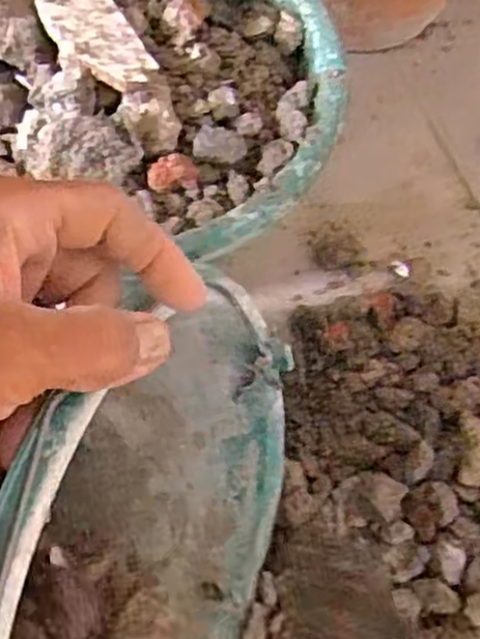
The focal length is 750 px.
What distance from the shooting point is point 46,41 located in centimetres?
37.6

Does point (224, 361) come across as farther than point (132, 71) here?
Yes

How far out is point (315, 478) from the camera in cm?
48.0

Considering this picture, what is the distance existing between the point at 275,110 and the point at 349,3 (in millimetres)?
221

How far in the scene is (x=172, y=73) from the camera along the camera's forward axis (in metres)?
0.394

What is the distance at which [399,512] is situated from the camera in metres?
0.455

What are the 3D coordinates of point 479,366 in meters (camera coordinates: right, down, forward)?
(0.151, 0.028, 0.493)

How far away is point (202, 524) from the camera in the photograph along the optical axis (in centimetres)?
46.2

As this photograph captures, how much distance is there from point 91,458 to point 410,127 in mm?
367

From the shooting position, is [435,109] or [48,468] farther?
[435,109]

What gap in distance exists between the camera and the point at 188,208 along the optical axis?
1.258 ft

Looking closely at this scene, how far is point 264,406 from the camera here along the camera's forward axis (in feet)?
1.397

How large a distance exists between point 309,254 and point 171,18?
0.219 m

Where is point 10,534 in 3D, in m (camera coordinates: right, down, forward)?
(-0.066, 0.062, 0.219)

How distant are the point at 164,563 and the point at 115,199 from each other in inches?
11.23

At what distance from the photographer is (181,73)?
15.47 inches

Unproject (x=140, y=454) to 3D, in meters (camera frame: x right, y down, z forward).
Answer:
(-0.061, 0.081, 0.462)

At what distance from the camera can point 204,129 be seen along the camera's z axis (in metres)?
0.388

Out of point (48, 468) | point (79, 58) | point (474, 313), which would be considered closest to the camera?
point (48, 468)

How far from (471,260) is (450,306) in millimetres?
53

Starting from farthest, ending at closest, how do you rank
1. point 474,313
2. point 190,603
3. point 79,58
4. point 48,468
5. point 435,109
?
1. point 435,109
2. point 474,313
3. point 190,603
4. point 79,58
5. point 48,468

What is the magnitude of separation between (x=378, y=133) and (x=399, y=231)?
9.2 centimetres

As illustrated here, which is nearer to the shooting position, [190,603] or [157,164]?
[157,164]
